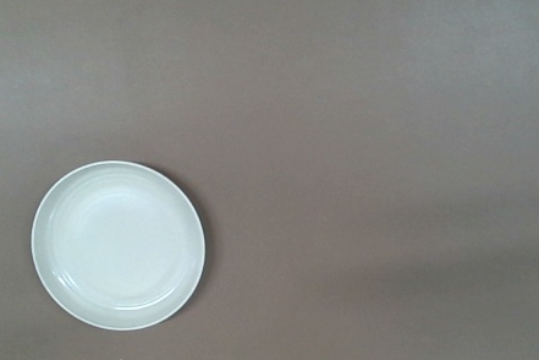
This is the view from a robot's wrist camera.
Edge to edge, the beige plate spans 20.0 cm.
